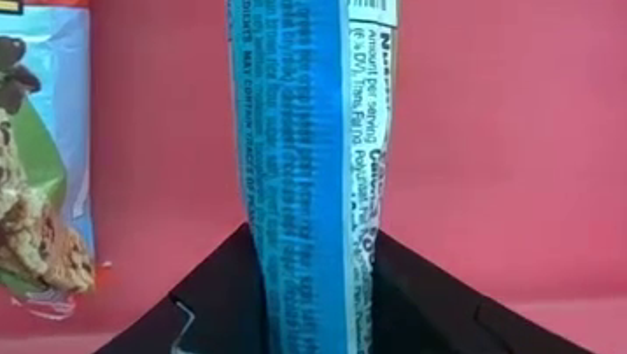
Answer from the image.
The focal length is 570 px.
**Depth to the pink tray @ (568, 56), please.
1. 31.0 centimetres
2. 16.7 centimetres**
2

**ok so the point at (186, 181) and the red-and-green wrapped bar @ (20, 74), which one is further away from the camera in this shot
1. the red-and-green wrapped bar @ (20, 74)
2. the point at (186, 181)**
2

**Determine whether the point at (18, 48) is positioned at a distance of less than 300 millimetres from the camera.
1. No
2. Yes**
2

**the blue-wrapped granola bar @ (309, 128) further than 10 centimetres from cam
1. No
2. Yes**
1

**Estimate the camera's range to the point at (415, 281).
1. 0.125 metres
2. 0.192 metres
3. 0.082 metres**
3

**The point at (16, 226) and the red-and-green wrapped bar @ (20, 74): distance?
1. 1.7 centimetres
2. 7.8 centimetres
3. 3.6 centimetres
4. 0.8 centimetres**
3

